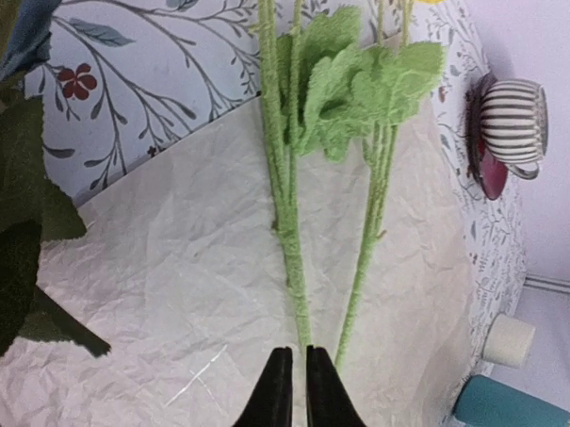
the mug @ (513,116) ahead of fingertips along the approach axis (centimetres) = 23
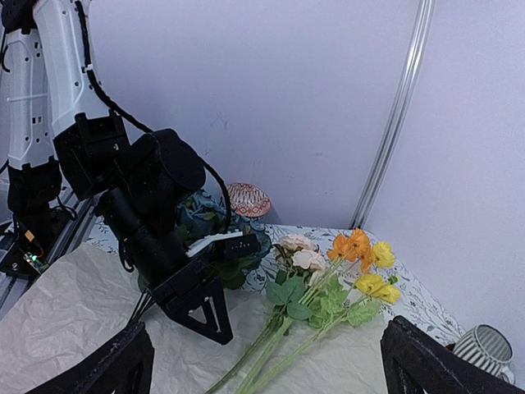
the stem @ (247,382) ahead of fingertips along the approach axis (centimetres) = 10
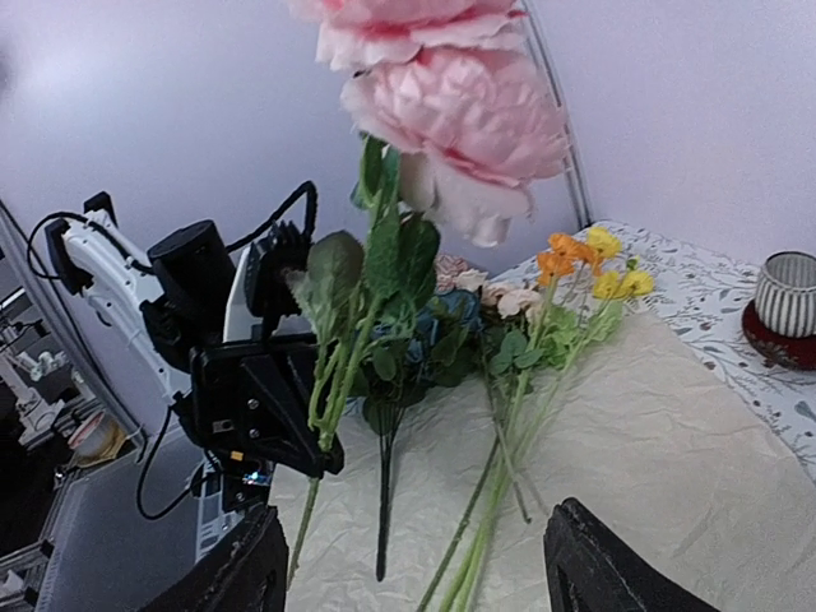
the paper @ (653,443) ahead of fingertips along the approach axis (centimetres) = 21
